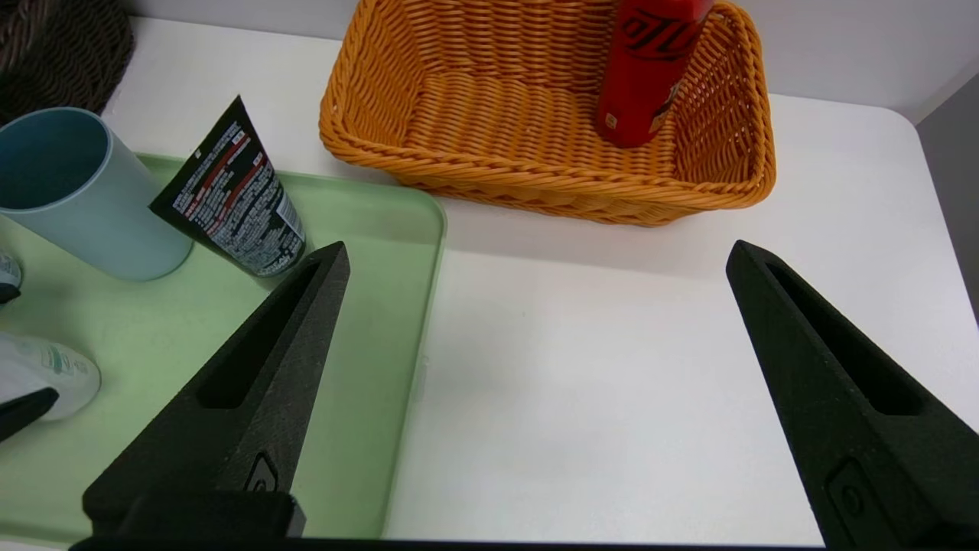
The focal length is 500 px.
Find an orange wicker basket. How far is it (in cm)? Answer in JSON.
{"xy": [460, 98], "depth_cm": 43.0}
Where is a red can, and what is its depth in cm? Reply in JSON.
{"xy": [658, 24], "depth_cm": 30.2}
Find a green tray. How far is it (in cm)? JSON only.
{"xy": [147, 327], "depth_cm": 34.3}
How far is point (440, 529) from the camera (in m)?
0.298
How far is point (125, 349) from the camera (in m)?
0.335
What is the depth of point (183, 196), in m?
0.250
